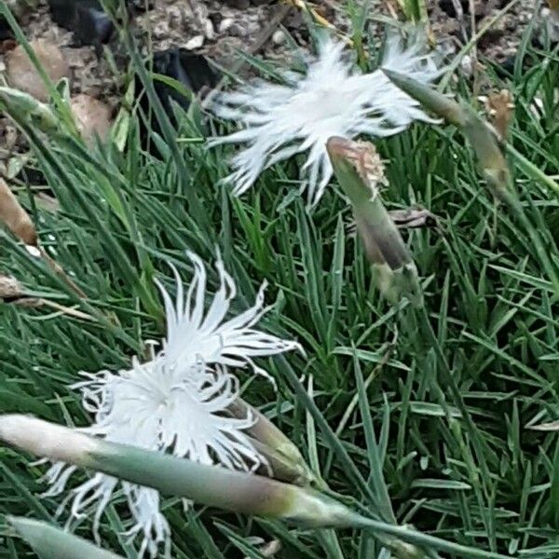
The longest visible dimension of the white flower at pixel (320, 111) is 3.2 centimeters.
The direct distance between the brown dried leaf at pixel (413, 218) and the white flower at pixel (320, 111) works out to 2.0 centimeters.
